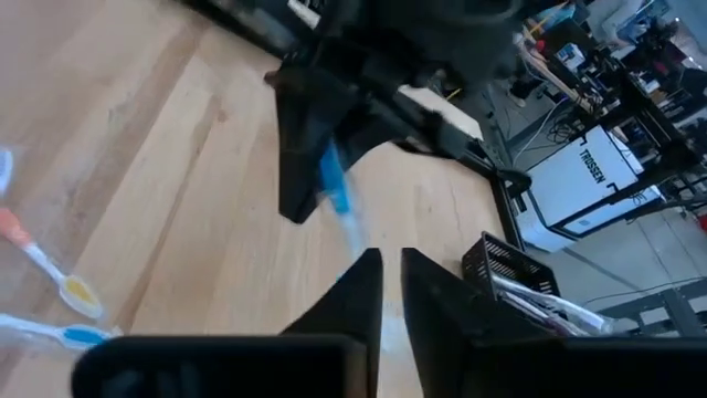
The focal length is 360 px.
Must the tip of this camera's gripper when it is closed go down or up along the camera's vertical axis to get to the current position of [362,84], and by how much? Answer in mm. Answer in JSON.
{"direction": "up", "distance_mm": 78}

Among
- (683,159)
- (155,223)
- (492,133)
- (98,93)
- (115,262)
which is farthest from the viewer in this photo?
(492,133)

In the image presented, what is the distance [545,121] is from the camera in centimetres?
279.6

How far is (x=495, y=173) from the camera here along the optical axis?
0.68 m

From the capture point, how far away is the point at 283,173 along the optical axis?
20.1 centimetres

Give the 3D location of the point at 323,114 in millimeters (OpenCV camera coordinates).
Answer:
(-16, -43, 180)

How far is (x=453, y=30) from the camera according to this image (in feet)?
0.50

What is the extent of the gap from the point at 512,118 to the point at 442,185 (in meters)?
3.28

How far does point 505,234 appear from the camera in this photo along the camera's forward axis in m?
0.61

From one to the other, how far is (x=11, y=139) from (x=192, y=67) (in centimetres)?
18.7

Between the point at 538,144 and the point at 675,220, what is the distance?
2938mm

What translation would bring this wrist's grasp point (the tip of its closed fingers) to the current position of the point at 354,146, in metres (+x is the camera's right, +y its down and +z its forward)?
(-0.011, -0.049, 0.092)

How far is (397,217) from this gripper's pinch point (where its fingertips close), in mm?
362

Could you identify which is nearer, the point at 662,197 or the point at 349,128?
the point at 349,128

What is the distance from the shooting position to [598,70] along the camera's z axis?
244.7cm

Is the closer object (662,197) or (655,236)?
(662,197)

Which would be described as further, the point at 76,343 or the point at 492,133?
the point at 492,133

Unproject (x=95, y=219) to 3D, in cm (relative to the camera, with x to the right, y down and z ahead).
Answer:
(-19.3, 1.4, 26.2)

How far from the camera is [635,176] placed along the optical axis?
6.511 feet

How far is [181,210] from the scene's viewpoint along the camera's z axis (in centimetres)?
30.4

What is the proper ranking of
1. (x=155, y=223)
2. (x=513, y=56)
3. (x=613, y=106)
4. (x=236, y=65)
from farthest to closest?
(x=613, y=106), (x=236, y=65), (x=155, y=223), (x=513, y=56)

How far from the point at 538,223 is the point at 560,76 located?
986 mm

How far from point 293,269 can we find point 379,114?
0.20m

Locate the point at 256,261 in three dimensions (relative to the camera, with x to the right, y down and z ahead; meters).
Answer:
(-0.089, 0.055, 0.321)

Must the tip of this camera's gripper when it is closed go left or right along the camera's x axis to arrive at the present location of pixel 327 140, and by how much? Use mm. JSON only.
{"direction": "left", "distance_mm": 25}

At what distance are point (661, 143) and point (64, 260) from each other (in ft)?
8.42

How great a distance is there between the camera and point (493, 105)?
3509mm
